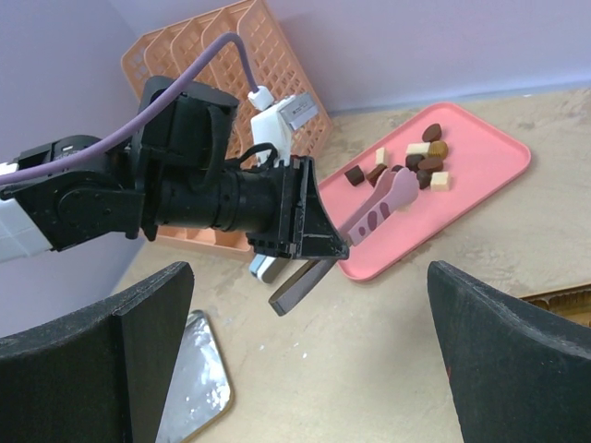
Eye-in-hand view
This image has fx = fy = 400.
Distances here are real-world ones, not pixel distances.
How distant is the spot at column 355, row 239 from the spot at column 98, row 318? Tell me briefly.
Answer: Approximately 362 mm.
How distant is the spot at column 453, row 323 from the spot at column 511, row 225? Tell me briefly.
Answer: Approximately 431 mm.
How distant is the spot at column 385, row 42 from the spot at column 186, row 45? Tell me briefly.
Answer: Approximately 347 mm.
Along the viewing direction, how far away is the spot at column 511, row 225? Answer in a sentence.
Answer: I'd estimate 488 mm.
